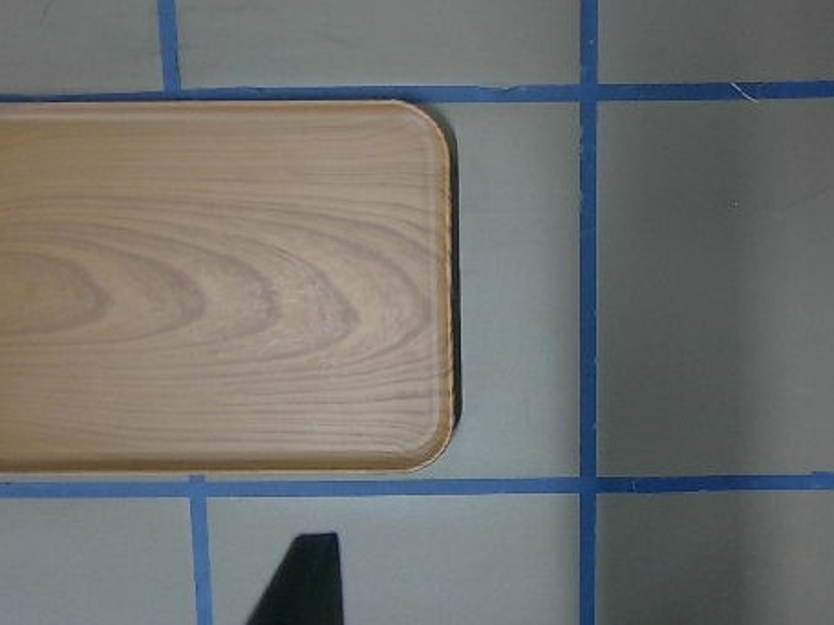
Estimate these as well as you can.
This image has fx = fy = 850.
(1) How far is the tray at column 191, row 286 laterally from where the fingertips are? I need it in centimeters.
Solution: 21.7 centimeters to the left
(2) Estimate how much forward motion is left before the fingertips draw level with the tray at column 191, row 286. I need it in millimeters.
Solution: 348 millimeters
